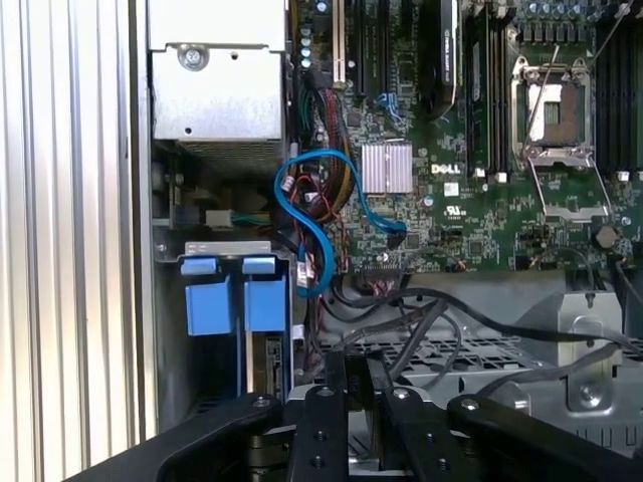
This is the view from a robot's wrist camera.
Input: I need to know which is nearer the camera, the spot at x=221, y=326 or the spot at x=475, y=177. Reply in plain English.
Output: Out of the spot at x=221, y=326 and the spot at x=475, y=177, closest to the camera is the spot at x=221, y=326.
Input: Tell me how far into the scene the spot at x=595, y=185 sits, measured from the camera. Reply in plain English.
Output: The range from the camera to the spot at x=595, y=185 is 36.7 cm.
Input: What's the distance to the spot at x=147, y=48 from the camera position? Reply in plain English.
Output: Relative to the camera, the spot at x=147, y=48 sits at a depth of 18.8 cm.
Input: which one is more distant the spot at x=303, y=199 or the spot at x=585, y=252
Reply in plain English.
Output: As for the spot at x=303, y=199 and the spot at x=585, y=252, the farther away is the spot at x=585, y=252.
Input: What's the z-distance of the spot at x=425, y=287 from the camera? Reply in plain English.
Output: In camera coordinates, the spot at x=425, y=287 has a depth of 36.7 cm.
